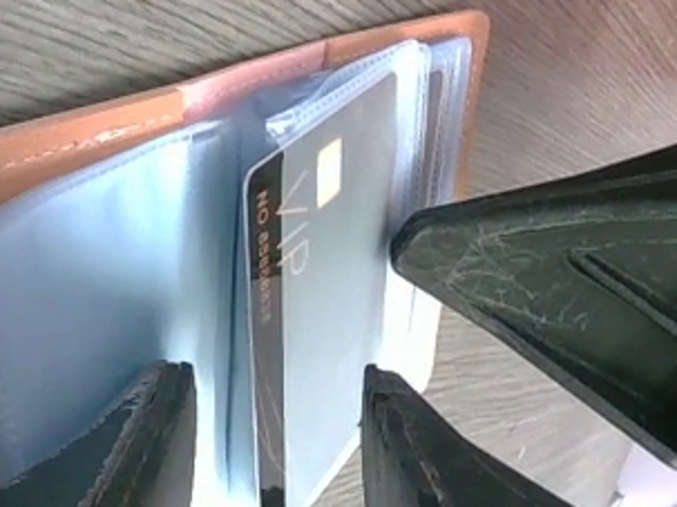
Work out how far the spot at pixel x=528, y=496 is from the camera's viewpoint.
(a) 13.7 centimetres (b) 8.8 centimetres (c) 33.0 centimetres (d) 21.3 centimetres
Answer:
b
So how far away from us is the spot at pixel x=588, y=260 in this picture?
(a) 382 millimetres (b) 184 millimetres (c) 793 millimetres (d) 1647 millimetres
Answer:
b
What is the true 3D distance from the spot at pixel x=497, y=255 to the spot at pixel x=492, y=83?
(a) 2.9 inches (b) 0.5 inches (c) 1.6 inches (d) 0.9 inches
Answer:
a
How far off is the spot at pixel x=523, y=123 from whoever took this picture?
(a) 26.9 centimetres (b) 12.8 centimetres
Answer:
a
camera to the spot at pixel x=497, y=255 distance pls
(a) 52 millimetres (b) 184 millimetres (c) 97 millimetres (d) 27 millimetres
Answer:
b
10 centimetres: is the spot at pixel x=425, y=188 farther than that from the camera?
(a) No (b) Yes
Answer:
b
